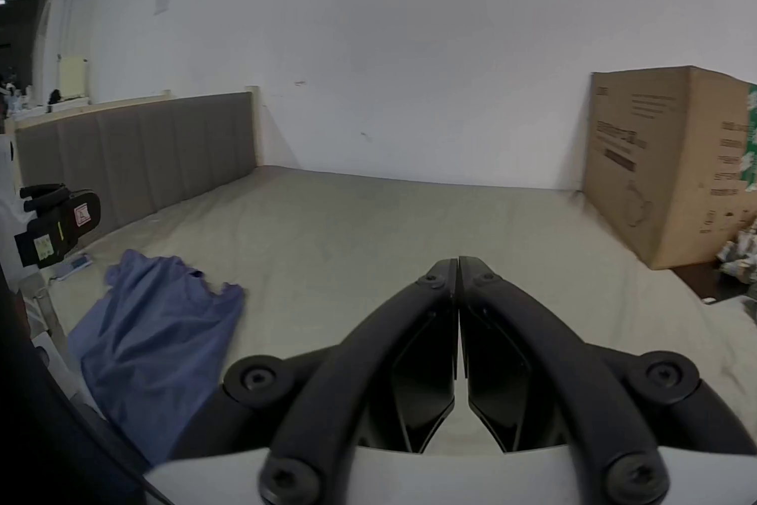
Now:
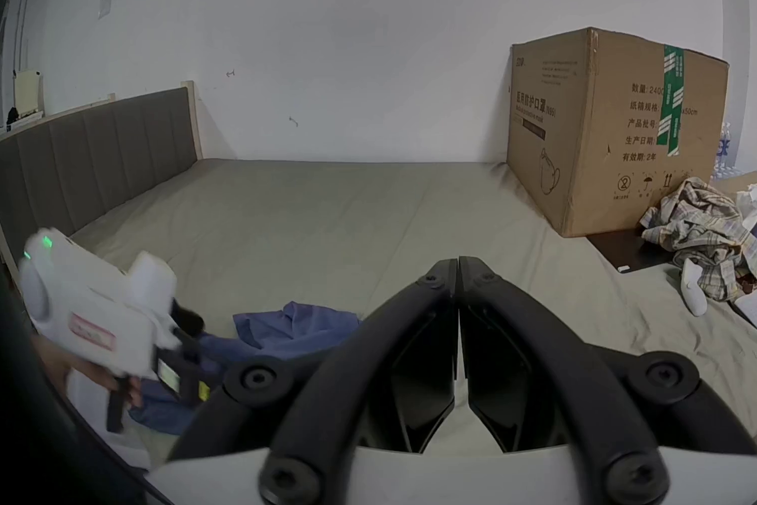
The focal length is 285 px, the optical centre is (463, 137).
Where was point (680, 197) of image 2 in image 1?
[755, 231]
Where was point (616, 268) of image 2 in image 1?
[702, 299]
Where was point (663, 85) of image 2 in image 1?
[747, 123]
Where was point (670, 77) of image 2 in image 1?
[753, 115]
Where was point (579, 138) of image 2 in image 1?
[676, 173]
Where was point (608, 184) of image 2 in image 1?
[696, 218]
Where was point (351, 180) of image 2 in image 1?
[429, 202]
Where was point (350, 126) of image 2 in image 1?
[425, 146]
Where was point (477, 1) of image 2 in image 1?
[559, 27]
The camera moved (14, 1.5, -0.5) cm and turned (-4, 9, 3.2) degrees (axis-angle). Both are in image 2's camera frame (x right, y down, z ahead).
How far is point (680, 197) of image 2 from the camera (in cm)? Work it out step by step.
Match in image 1: (755, 231)
Lens distortion: too large to triangulate
Depth ≈ 61.4 cm
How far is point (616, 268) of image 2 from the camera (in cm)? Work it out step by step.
Match in image 1: (702, 299)
Lens distortion: too large to triangulate
Depth ≈ 52.4 cm
